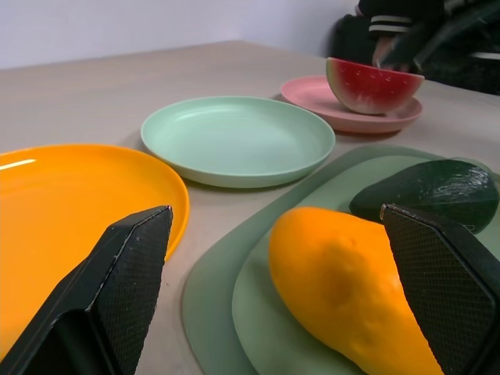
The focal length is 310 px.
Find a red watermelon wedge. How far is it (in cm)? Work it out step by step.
Pixel: (370, 90)
Endpoints: (328, 81), (411, 98)
Size in the image = √((411 − 328)² + (98 − 81)²) = 85 px
Actual size ≈ 10.0 cm
Depth = focal length × actual size / size in the image = 310 × 10.0 / 85 = 36.5 cm
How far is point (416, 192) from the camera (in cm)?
19.3
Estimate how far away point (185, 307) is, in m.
0.157
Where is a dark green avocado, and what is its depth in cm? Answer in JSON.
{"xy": [451, 189], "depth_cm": 18.7}
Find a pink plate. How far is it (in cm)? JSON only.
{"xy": [396, 120], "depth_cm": 35.2}
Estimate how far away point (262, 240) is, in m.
0.198
